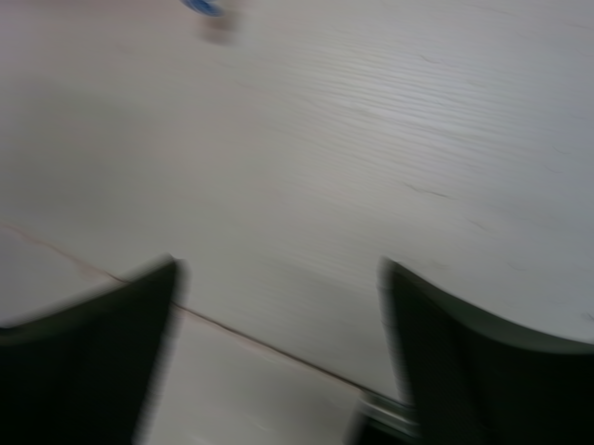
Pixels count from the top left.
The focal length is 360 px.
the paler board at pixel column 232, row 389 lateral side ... left
